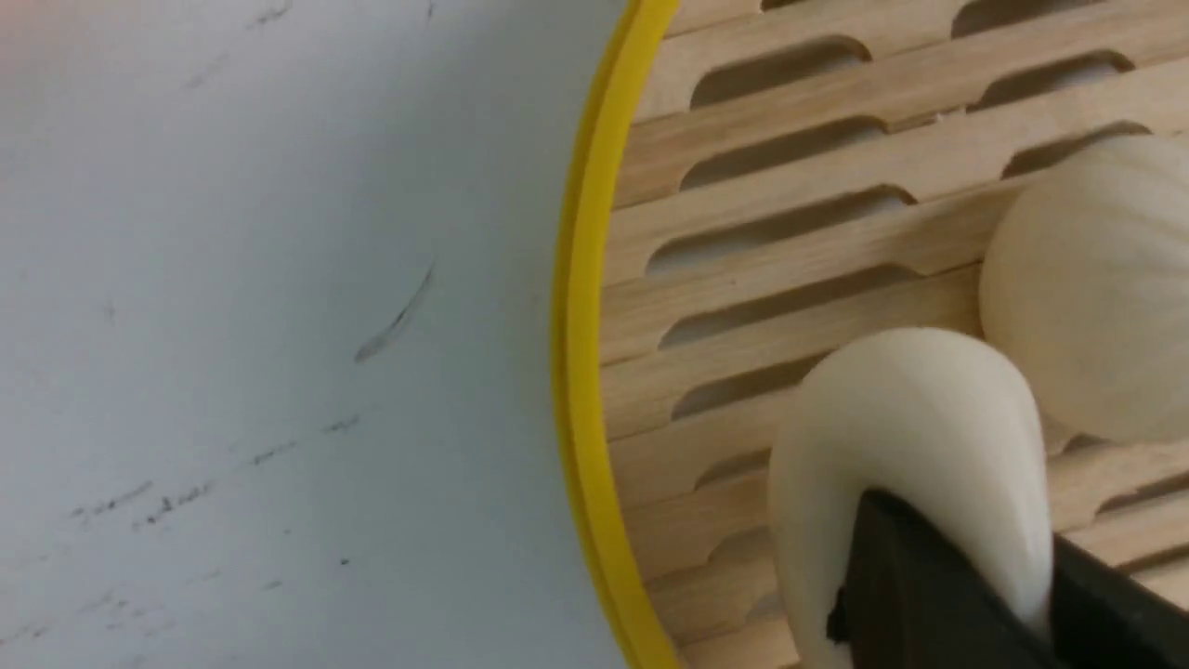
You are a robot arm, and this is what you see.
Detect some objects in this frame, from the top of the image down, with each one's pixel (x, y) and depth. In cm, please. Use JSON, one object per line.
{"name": "round wooden steamer basket", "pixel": [801, 180], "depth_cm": 16.5}
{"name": "cream dough ball", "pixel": [1084, 286], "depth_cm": 13.9}

